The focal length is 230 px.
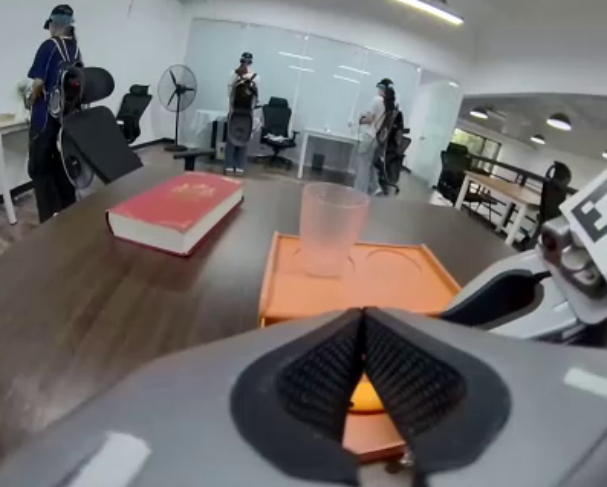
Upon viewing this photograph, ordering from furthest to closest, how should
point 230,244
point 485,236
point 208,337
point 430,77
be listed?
point 430,77, point 485,236, point 230,244, point 208,337

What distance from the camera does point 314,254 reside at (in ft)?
0.873

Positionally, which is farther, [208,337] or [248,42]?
[248,42]

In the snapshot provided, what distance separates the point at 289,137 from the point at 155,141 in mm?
2353

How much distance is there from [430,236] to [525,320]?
493 millimetres

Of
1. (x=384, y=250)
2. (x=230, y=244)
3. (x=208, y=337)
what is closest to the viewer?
(x=208, y=337)

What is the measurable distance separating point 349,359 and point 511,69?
4.484m

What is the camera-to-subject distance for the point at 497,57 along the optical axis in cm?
216.9

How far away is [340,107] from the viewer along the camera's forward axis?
3446 millimetres

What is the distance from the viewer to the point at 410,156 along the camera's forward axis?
4.401 metres

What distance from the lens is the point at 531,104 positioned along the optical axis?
7.333ft

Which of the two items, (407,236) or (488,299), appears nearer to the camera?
(488,299)

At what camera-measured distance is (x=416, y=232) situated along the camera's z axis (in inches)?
22.77

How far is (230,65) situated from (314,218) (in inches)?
167.55

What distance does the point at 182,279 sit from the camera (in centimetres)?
33.7

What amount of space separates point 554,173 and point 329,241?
6.894 feet

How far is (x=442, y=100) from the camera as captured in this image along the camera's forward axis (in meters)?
3.382

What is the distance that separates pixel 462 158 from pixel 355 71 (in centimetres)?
230.7

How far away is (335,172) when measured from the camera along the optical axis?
12.387 ft

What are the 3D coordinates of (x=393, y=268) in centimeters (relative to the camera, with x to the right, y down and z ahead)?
(12.4, 3.8, 30.9)

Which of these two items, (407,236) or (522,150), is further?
(522,150)

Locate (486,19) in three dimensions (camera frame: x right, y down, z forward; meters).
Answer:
(3.008, -3.815, 1.972)

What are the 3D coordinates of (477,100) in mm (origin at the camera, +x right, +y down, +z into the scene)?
(3203, -2626, 2978)
